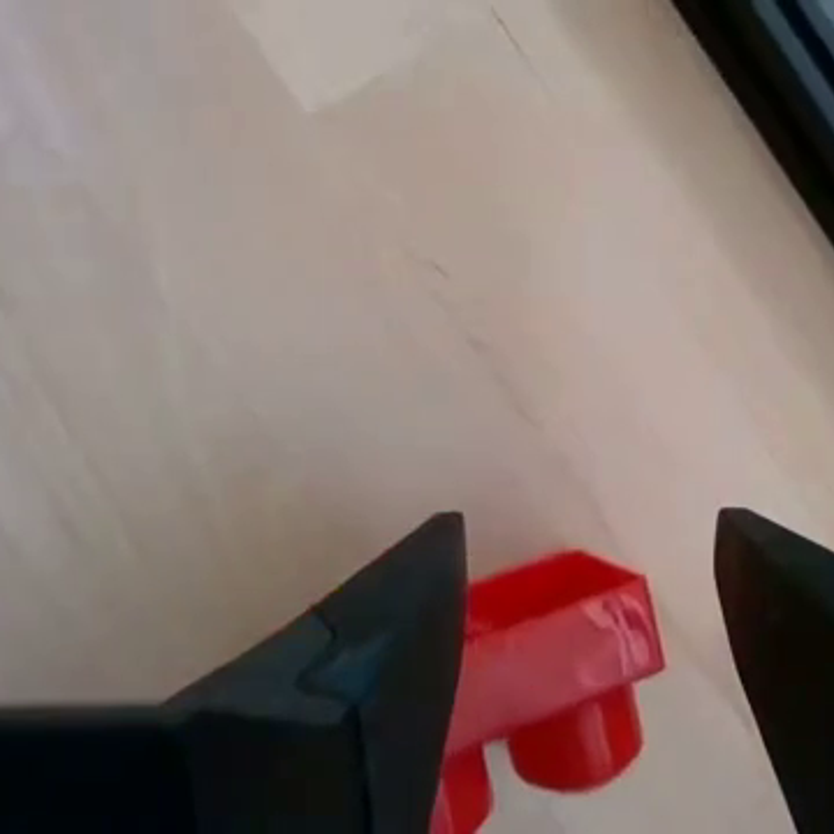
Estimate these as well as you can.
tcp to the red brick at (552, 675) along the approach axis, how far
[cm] Approx. 1.2 cm
